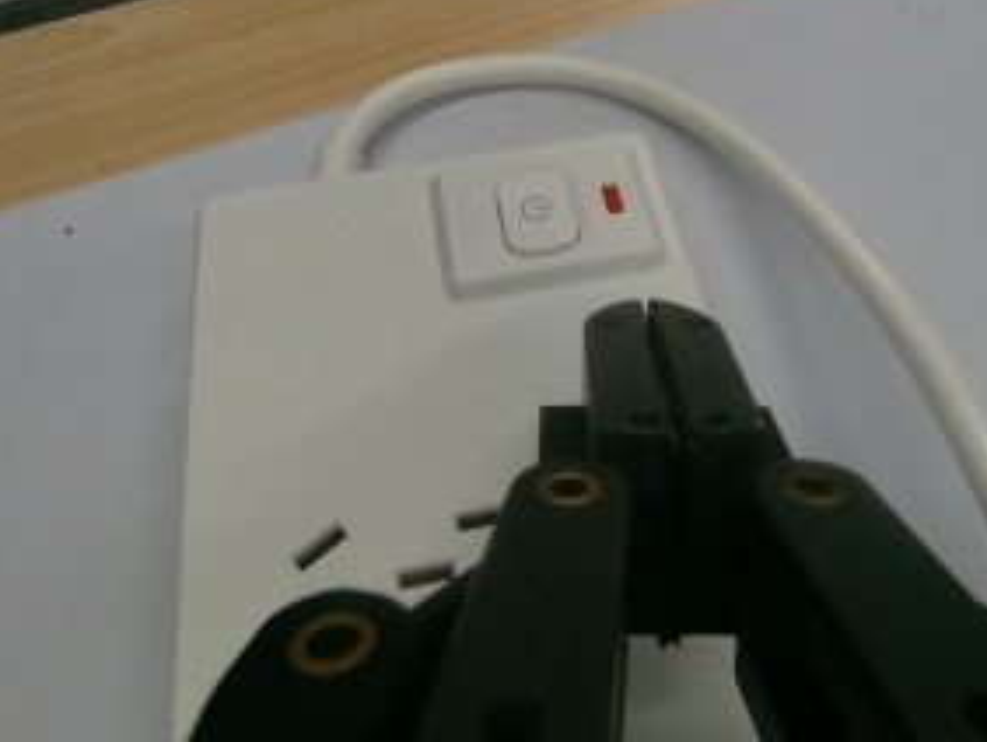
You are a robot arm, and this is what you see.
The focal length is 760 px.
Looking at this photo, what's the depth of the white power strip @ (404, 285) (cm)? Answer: It's about 13.1cm away.
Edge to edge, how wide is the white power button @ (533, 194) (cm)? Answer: That'd be about 1.2cm.
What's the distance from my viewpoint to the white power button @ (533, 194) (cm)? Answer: 13.8cm, roughly.
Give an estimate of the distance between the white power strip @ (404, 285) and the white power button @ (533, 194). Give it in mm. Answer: 28mm or so.
